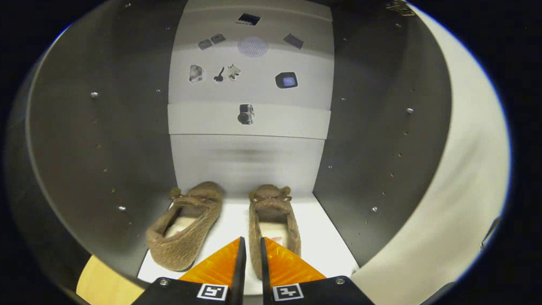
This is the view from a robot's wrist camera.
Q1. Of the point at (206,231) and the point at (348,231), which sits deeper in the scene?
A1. point at (348,231)

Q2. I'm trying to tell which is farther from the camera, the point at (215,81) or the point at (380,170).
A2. point at (215,81)

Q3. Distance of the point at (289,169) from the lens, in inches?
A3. 16.2

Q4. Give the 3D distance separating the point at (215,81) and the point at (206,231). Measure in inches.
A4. 12.6

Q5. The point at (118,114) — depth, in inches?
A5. 6.1

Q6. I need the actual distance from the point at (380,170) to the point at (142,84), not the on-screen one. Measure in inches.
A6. 15.5

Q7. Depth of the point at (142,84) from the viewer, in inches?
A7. 8.0

